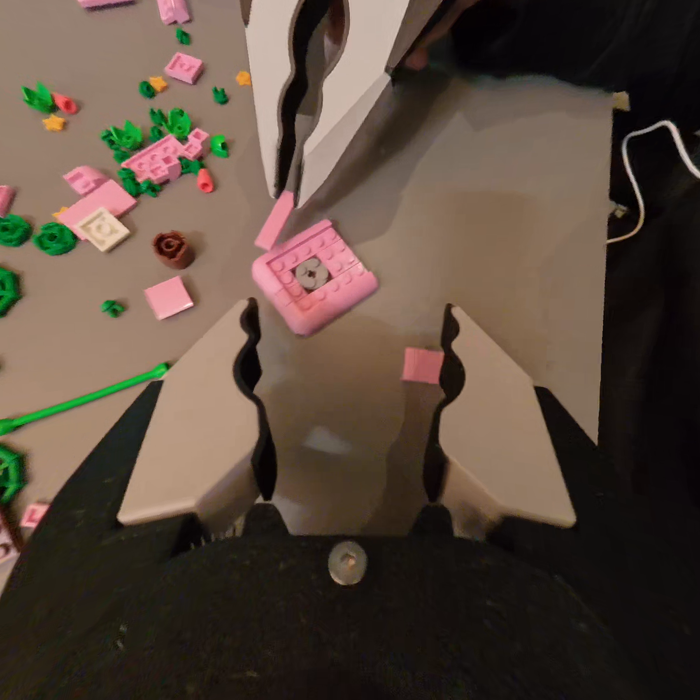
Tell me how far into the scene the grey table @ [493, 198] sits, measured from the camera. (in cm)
19.3 centimetres

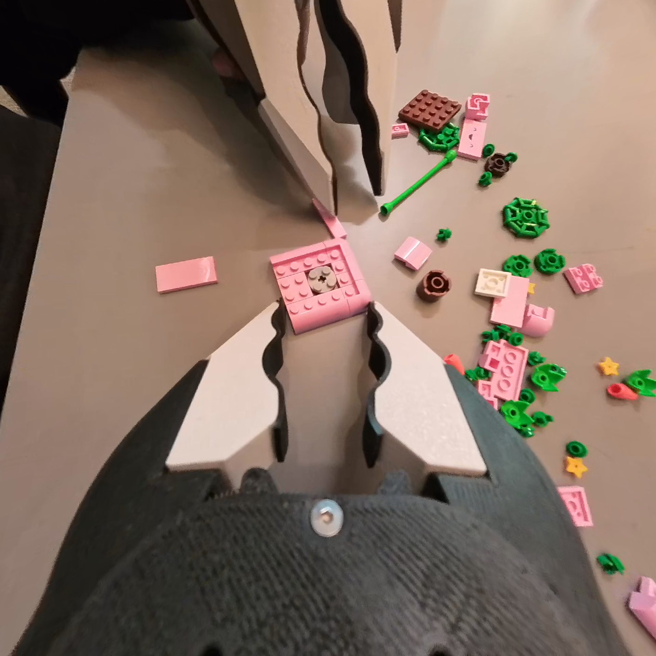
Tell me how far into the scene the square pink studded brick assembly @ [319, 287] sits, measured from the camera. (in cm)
15.3 centimetres

